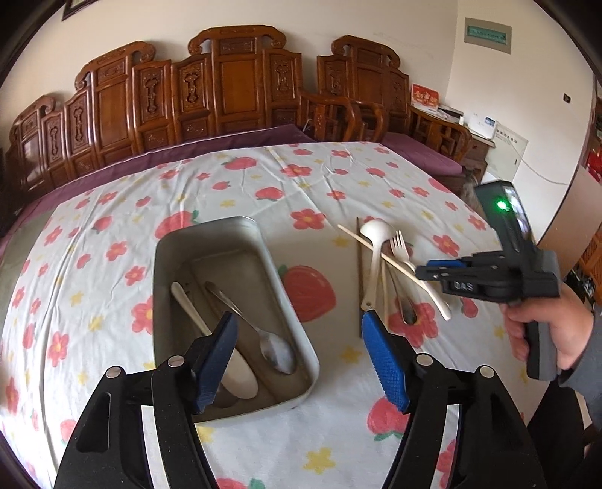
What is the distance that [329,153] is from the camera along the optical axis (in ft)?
1.909

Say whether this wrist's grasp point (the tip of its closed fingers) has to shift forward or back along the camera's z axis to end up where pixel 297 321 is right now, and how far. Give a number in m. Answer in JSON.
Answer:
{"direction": "forward", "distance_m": 0.049}

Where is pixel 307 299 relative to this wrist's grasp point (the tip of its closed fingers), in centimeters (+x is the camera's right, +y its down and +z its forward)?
(0.8, 1.4, 12.6)

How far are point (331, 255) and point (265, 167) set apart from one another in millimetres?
297

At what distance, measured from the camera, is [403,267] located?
29.9 centimetres

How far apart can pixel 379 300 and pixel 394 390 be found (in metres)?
0.199

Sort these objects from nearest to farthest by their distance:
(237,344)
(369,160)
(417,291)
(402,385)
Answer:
(402,385), (237,344), (417,291), (369,160)

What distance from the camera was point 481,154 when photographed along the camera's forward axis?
3.912ft

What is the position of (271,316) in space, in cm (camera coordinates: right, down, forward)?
(-3.1, 6.4, 23.8)

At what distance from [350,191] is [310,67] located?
1.131 meters

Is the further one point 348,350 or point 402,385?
point 348,350

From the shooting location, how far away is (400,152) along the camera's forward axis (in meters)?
0.909

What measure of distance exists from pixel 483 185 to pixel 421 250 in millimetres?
195

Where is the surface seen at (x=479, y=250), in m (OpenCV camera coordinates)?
(0.337, -0.010, 0.342)

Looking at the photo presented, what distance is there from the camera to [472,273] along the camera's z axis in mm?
176

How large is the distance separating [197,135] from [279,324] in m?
1.164

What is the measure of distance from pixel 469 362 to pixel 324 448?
0.627 feet

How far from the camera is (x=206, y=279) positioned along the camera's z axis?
265 mm

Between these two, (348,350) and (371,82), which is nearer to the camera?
(348,350)

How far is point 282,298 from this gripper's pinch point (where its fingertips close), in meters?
0.089

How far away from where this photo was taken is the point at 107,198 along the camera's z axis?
395 mm

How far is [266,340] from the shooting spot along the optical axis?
202 millimetres

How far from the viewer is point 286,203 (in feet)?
1.276

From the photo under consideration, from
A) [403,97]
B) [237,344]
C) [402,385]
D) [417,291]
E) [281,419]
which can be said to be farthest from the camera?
[403,97]

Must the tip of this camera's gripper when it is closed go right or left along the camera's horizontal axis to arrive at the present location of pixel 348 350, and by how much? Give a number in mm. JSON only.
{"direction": "right", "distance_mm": 48}

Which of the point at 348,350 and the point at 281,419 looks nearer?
the point at 281,419

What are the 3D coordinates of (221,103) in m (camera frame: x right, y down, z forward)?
(-0.409, -0.786, 0.950)
